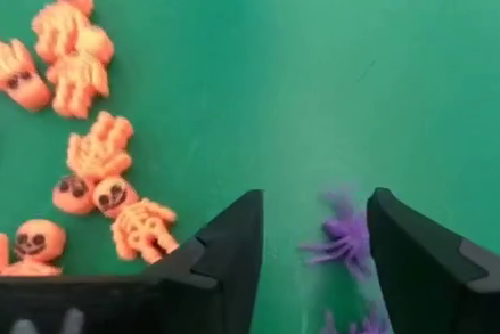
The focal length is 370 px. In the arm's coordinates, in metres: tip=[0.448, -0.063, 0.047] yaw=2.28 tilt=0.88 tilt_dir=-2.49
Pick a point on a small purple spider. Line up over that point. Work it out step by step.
Small purple spider: pixel (342, 235)
Going straight down, the gripper lands at: (305, 229)
Error right in the image ≈ 0.013 m
Error up in the image ≈ -0.002 m
Image right, in the arm's axes = (cos(yaw), sin(yaw)) = (cos(2.28), sin(2.28)) = (-0.651, 0.759)
Image up, in the arm's axes = (-sin(yaw), cos(yaw)) = (-0.759, -0.651)
Move = error right * image right + error up * image up = 0.013 * (-0.651, 0.759) + (-0.002) * (-0.759, -0.651) = (-0.007, 0.011) m
New position = tip + move = (0.448, -0.063) + (-0.007, 0.011) = (0.441, -0.052) m
Length of the move = sqrt((-0.007)^2 + 0.011^2) = 0.013 m
Lined up before the move (within 0.02 m)? 0.013 < 0.02, so yes
